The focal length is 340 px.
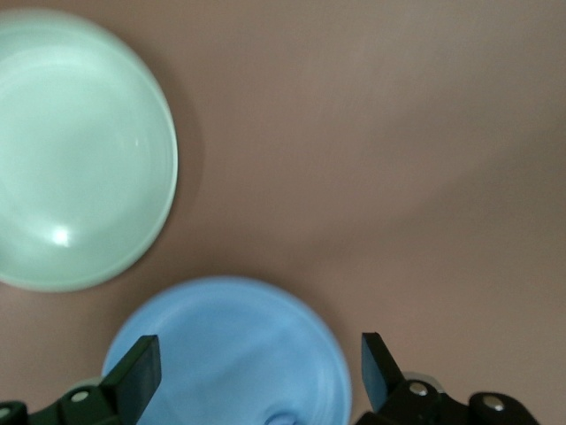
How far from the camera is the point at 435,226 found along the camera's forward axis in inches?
10.81

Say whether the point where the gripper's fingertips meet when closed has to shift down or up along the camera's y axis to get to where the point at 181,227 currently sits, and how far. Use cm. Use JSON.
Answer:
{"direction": "up", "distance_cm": 4.9}

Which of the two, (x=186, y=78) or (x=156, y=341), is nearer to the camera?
(x=156, y=341)

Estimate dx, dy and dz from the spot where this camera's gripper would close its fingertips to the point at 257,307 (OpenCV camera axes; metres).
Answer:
(-0.011, 0.015, 0.108)

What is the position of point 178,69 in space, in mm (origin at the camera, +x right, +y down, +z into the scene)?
(-83, -113, 266)

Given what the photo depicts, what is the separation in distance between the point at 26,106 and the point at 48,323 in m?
0.178

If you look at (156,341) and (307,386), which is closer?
(156,341)

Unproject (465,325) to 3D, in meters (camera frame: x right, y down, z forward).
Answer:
(0.150, 0.092, 0.282)

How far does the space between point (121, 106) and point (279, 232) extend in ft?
0.515

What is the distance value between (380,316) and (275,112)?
0.611 feet

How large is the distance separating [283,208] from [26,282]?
0.697 ft

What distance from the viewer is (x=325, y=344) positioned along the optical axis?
0.870ft

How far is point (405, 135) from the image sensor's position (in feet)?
0.880

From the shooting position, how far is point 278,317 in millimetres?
270

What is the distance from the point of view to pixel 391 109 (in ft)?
0.875

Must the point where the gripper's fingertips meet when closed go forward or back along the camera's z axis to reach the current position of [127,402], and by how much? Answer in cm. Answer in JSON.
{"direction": "back", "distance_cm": 4.7}

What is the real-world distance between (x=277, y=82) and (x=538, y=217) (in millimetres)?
235

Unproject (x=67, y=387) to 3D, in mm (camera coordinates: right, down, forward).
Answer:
(-187, 149, 291)

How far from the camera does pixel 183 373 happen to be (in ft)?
0.938

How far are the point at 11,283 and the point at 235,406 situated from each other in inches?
8.13

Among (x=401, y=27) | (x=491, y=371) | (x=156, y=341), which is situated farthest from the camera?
(x=491, y=371)

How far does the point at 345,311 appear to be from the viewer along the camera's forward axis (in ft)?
0.924

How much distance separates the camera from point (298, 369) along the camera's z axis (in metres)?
0.276

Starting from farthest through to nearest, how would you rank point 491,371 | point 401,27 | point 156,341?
1. point 491,371
2. point 401,27
3. point 156,341

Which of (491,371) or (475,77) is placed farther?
(491,371)

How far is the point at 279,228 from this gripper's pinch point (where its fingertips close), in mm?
122

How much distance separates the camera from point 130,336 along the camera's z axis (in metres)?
0.269
